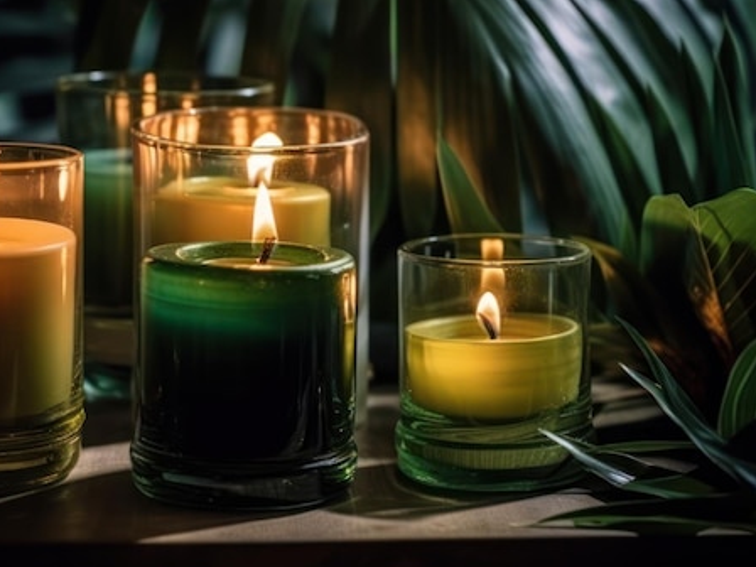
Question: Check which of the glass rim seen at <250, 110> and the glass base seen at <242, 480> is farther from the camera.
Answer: The glass rim

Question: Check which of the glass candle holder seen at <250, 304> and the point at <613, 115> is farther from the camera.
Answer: The point at <613, 115>

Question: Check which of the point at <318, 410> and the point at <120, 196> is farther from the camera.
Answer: The point at <120, 196>

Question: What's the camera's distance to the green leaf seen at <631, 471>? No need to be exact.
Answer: 0.87 m

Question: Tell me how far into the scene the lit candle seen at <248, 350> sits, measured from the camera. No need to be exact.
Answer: 0.85 m

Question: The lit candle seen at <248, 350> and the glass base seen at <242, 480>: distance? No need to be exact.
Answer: 0.04 m

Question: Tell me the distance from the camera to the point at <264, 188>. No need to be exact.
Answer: 0.90 m

